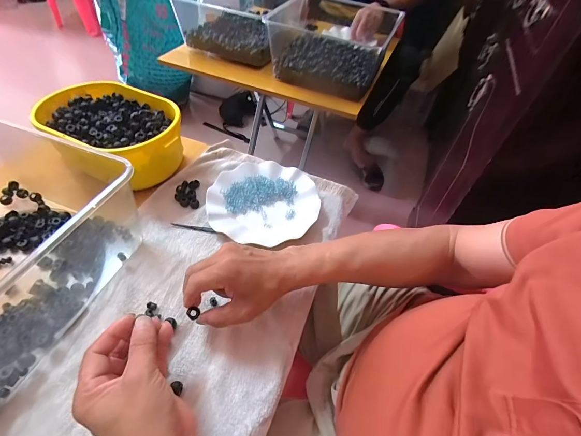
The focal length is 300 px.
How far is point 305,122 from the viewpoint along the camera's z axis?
166.4cm

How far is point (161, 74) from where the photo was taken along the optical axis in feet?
4.558

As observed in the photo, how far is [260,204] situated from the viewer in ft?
1.687

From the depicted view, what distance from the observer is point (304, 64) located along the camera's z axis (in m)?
0.775

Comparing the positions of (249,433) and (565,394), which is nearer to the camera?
(565,394)

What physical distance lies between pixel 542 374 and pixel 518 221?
0.544 ft

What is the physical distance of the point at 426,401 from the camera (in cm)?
25.5

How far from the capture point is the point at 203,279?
0.323 meters

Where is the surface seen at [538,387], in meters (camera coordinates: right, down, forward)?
(0.173, 0.118, 0.211)

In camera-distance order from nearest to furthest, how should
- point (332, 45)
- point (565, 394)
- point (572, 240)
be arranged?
1. point (565, 394)
2. point (572, 240)
3. point (332, 45)

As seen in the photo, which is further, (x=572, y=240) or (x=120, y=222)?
(x=120, y=222)

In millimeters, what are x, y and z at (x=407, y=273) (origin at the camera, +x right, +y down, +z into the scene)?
(149, 71, 388)

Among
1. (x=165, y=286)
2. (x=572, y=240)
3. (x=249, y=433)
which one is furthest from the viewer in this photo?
(x=165, y=286)

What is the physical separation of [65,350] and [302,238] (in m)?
0.335

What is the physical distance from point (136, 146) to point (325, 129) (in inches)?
46.01

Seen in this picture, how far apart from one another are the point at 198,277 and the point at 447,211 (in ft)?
2.350

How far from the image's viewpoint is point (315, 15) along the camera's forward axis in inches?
45.46

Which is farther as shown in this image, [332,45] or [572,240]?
[332,45]

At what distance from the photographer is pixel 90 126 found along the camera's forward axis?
0.514 meters

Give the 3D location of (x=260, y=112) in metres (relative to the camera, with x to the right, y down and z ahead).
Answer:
(-0.147, -0.511, 1.471)

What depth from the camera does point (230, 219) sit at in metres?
0.487

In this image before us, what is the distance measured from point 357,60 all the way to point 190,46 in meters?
0.491

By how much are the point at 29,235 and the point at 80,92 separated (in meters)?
0.269
